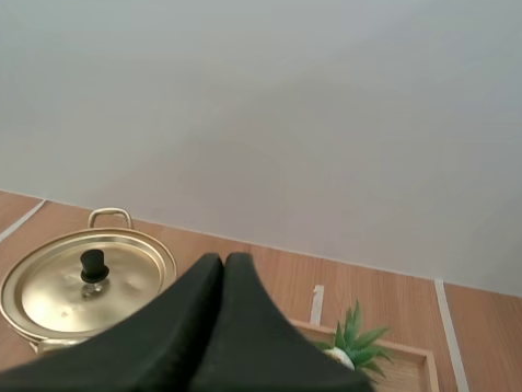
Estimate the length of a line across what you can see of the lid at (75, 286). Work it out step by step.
Physical size ≈ 16.4 cm
Edges: (14, 327), (150, 237)
Size in the image = √((150 - 14)² + (327 - 237)²) = 163 px
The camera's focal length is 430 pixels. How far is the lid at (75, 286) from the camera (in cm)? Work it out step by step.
Depth = focal length × physical size / size in the image = 430 × 16.4 / 163 = 43.3 cm
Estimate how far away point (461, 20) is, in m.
0.451
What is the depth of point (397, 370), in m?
0.450
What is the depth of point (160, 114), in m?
0.571
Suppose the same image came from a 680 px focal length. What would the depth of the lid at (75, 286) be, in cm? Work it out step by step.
Depth = focal length × physical size / size in the image = 680 × 16.4 / 163 = 68.4 cm
